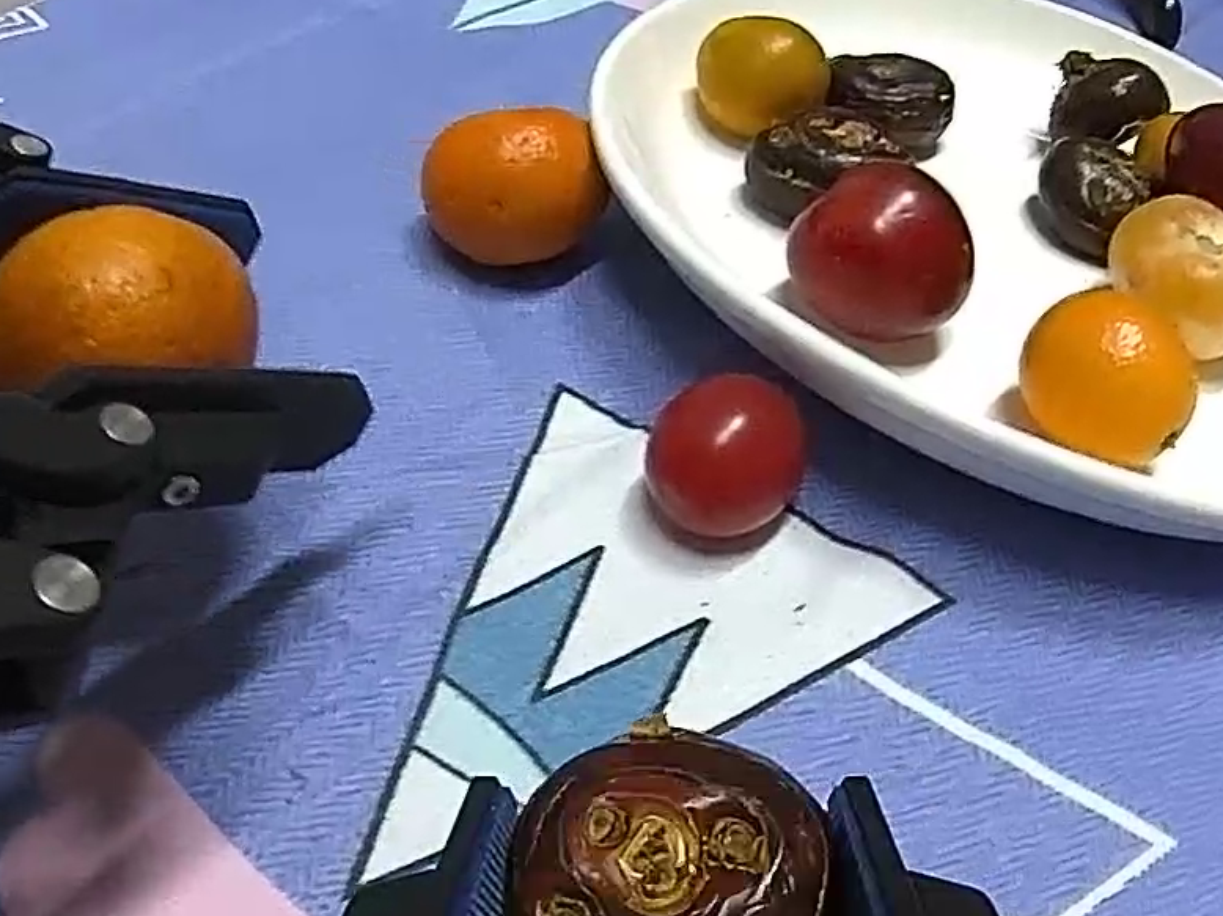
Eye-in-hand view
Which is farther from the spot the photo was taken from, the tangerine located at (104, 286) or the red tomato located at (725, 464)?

The red tomato.

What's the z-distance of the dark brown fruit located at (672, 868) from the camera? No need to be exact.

Approx. 0.10 m.

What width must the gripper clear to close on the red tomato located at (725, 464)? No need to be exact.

Approx. 0.03 m.

